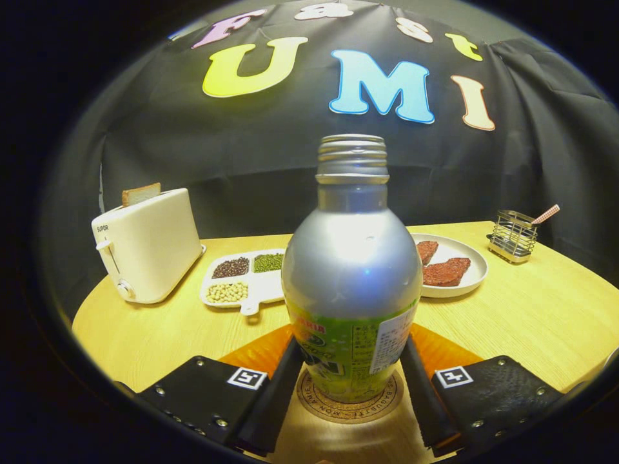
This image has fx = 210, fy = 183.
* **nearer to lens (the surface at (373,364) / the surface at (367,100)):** The surface at (373,364).
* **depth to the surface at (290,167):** 21.0 inches.
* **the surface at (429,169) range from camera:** 22.1 inches.
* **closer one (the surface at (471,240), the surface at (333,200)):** The surface at (333,200).
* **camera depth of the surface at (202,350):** 6.9 inches.
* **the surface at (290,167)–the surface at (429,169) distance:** 16.7 inches.
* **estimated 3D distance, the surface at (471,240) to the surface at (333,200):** 18.6 inches.
